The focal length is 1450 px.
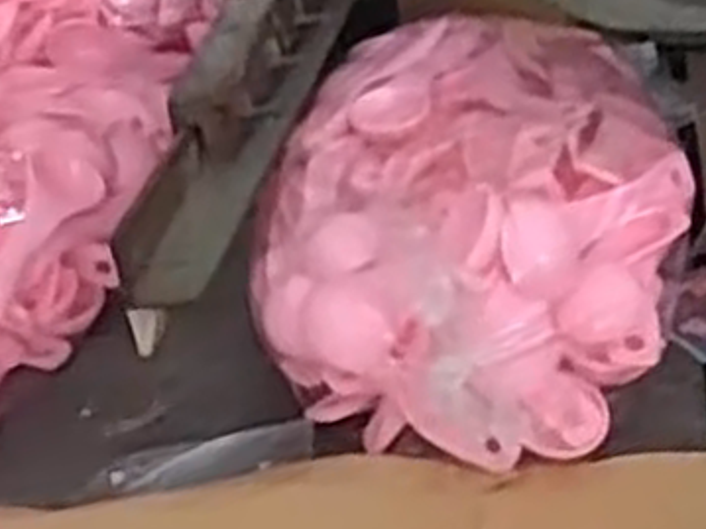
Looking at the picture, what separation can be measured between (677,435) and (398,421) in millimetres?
106

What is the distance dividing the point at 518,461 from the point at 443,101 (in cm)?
18.8

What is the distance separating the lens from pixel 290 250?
1.842 feet

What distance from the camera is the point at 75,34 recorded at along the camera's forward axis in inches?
33.80

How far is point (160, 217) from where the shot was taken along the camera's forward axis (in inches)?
22.11

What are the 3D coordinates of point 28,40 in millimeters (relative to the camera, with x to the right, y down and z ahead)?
(-187, -130, 859)

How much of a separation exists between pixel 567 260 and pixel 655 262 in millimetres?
59

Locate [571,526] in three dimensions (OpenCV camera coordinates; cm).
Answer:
(7.6, 9.1, 50.3)

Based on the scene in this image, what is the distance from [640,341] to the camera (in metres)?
0.534

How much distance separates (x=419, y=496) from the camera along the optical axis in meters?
0.522

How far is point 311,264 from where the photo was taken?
547mm

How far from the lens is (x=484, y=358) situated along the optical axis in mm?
516

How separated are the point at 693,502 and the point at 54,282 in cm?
29.4

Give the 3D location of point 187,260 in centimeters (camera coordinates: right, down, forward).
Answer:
(-6.2, -0.2, 56.1)

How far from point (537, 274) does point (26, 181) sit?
0.817ft

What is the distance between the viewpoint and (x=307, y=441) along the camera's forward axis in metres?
0.552

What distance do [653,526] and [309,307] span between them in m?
0.147

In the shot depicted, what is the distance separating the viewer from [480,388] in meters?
0.518
